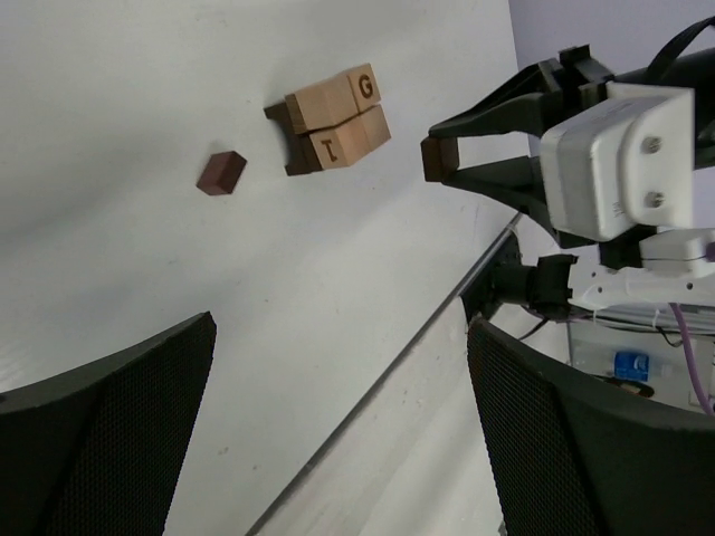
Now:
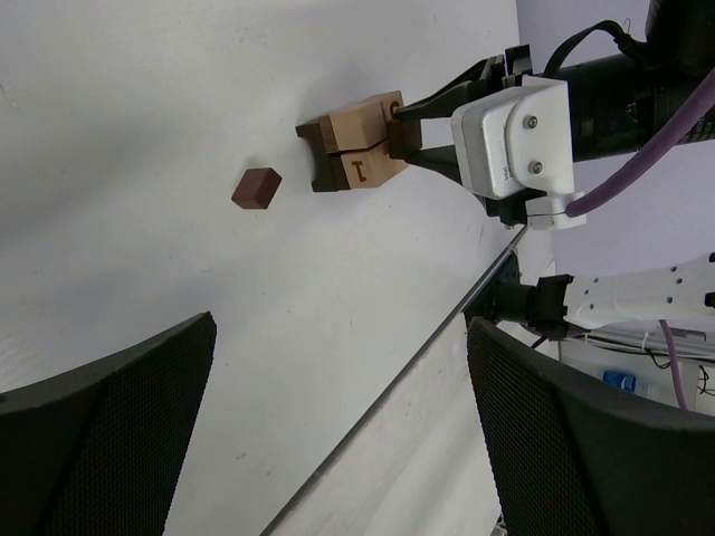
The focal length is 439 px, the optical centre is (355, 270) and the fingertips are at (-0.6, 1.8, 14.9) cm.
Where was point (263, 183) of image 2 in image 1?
[225, 167]
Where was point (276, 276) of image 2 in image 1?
[248, 264]
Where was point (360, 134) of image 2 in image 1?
[327, 111]
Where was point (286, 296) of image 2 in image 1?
[261, 284]
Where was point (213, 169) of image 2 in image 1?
[175, 155]
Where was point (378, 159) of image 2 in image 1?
[348, 136]
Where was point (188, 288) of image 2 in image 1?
[157, 282]
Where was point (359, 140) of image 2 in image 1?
[326, 117]
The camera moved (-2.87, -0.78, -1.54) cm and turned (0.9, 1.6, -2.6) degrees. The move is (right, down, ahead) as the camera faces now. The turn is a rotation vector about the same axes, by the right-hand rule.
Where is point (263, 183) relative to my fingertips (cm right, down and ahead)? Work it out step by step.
Same point in image 1: (225, 167)
Lens distortion: small
Corrected for the turn = (225, 167) rotated by (-0.9, -1.6, 2.6) degrees = (217, 167)
Shift in x = 217 - 263 = -46 px
Pixels from centre = 217 - 355 = -138 px
Depth = (focal length × move right - pixels from centre × move ahead) / shift = (439 × (-2.87) - (-138) × (-1.54)) / (-46) = (-1259.93 - 212.52) / (-46) = -1472.45 / (-46) = 32.0 cm
Right of the camera = (x - centre x) × depth / focal length = (263 - 355) × 32.0 / 439 = -6.7 cm
Down from the camera = (y - centre y) × depth / focal length = (183 - 270) × 32.0 / 439 = -6.3 cm
Offset = (right, down, depth) - fingertips = (-6.7, -6.3, 32.0) - (-0.6, 1.8, 14.9) = (-6.1, -8.1, 17.1) cm
Between the fingers? no
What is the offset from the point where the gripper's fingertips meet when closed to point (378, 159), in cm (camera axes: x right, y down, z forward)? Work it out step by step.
Same point in image 1: (348, 136)
Lens distortion: small
Corrected for the turn = (348, 136) rotated by (-0.9, -1.6, 2.6) degrees = (342, 143)
Shift in x = 342 - 378 = -36 px
Pixels from centre = 342 - 355 = -13 px
Depth = (focal length × move right - pixels from centre × move ahead) / shift = (439 × (-2.87) - (-13) × (-1.54)) / (-36) = (-1259.93 - 20.02) / (-36) = -1279.95 / (-36) = 35.6 cm
Right of the camera = (x - centre x) × depth / focal length = (378 - 355) × 35.6 / 439 = 1.9 cm
Down from the camera = (y - centre y) × depth / focal length = (159 - 270) × 35.6 / 439 = -9.0 cm
Offset = (right, down, depth) - fingertips = (1.9, -9.0, 35.6) - (-0.6, 1.8, 14.9) = (2.5, -10.8, 20.7) cm
Between the fingers? no
